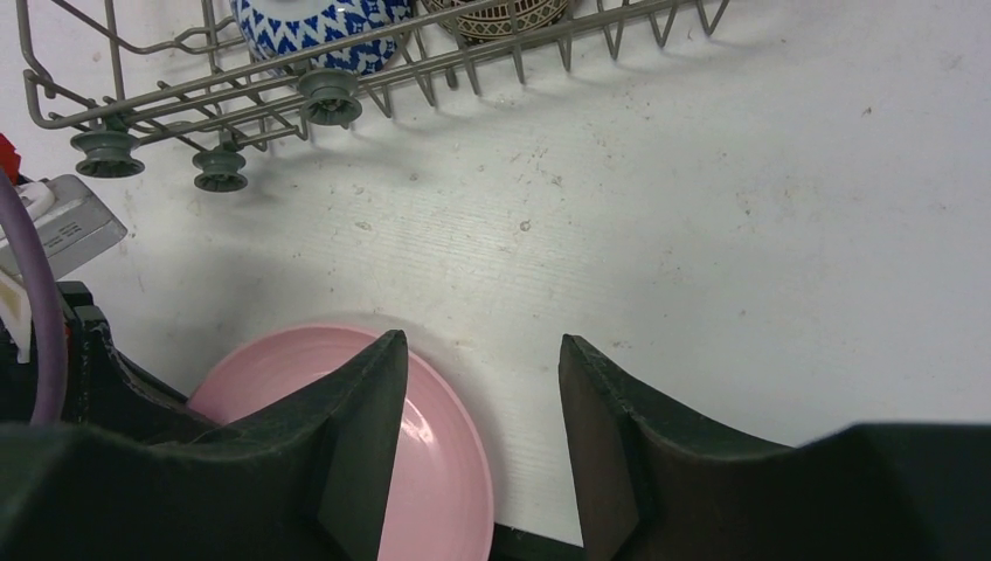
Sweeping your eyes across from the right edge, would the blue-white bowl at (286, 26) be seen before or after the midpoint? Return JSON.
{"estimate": "after"}

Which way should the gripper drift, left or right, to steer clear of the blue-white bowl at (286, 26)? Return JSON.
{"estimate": "right"}

